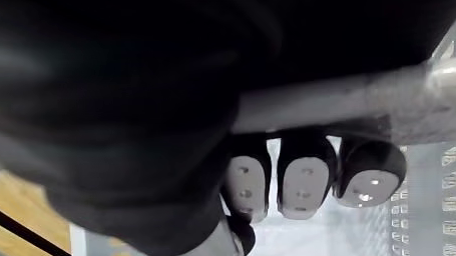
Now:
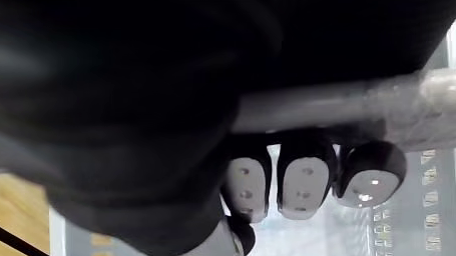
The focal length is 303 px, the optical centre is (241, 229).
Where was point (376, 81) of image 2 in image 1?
on the gripper
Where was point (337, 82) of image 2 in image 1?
on the gripper
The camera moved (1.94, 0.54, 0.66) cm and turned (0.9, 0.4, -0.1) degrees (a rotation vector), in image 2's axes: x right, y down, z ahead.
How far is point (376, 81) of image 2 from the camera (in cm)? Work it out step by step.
Same point in image 1: it moves with the camera, so can't triangulate
Depth by eye: about 6.6 cm
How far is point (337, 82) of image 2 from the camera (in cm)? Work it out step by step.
Same point in image 1: it moves with the camera, so can't triangulate
Depth by eye: about 6.7 cm
